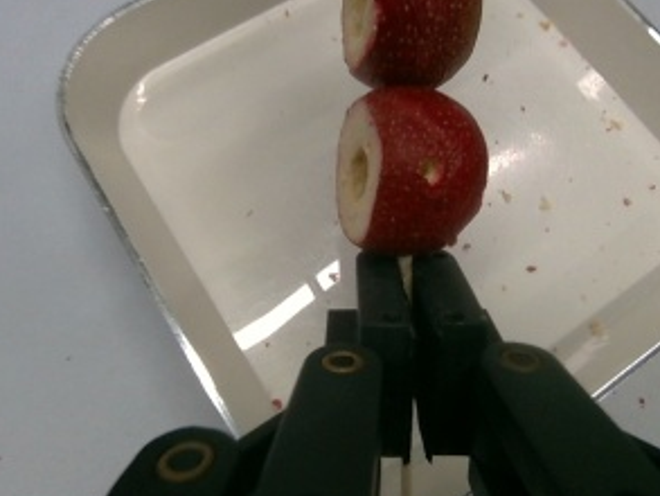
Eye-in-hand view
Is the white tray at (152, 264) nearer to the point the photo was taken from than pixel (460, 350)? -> No
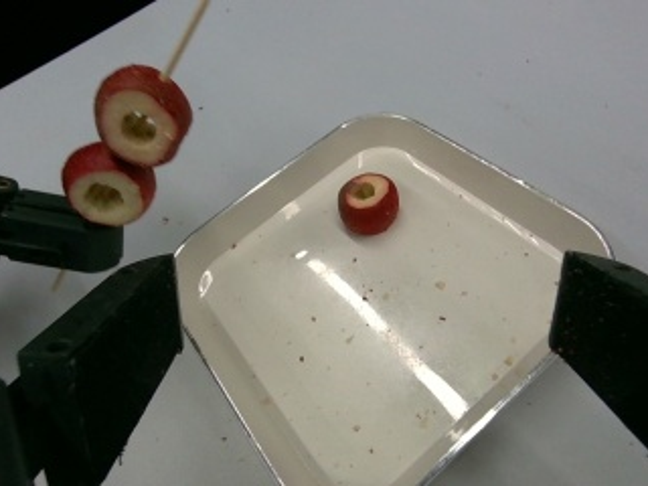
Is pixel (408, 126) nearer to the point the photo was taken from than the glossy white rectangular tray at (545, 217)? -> No
